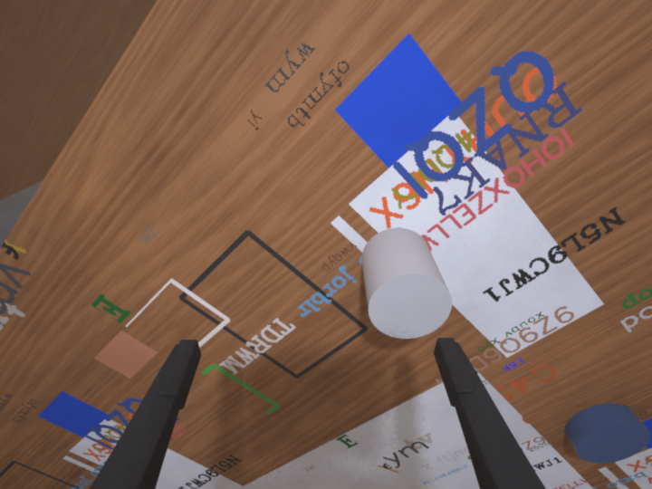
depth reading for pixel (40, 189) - 144 mm
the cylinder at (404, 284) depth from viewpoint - 121 mm
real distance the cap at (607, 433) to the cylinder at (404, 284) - 172 mm
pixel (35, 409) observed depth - 212 mm
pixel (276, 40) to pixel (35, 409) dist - 248 mm
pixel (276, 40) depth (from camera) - 116 mm
